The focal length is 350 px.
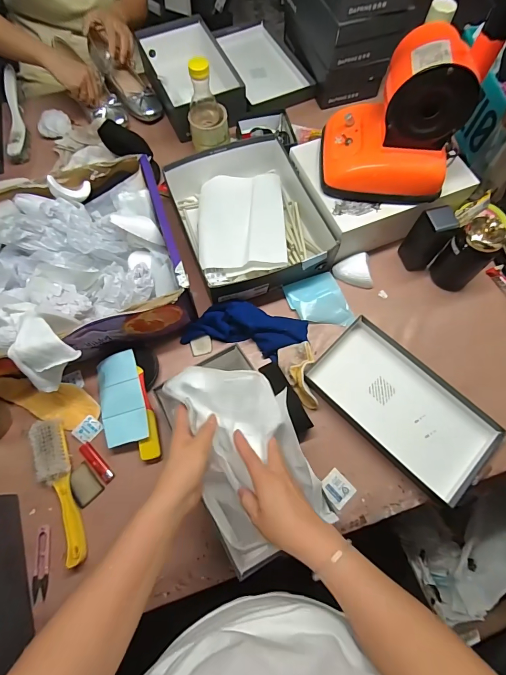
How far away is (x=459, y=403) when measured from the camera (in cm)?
60.9

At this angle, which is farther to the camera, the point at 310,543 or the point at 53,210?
the point at 53,210

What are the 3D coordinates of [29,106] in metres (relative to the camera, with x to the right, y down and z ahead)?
(-0.569, -0.587, 0.892)

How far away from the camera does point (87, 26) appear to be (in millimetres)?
807

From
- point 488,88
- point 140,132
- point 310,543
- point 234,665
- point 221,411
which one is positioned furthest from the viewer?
point 140,132

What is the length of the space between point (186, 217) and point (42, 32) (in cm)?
70.7

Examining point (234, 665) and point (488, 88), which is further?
point (488, 88)

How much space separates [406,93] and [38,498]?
0.85m

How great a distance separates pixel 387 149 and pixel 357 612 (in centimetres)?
65.2

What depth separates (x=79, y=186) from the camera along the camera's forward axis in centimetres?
65.3

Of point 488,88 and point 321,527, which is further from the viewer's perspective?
point 488,88

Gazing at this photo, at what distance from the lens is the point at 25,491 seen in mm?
584

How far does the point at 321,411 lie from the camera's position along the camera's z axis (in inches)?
24.52

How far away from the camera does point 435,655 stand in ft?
0.98

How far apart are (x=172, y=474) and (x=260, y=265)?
43.1 centimetres

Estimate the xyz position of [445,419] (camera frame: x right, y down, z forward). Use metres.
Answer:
(0.334, 0.143, 0.608)

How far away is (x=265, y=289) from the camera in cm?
67.7

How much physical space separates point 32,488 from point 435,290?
826 millimetres

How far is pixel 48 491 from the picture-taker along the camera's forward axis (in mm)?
584

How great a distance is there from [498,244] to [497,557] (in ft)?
2.46

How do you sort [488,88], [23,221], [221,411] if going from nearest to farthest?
[221,411], [23,221], [488,88]

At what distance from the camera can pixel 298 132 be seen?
86.2 centimetres

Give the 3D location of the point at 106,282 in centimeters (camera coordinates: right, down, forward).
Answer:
(-25.1, -9.4, 60.1)
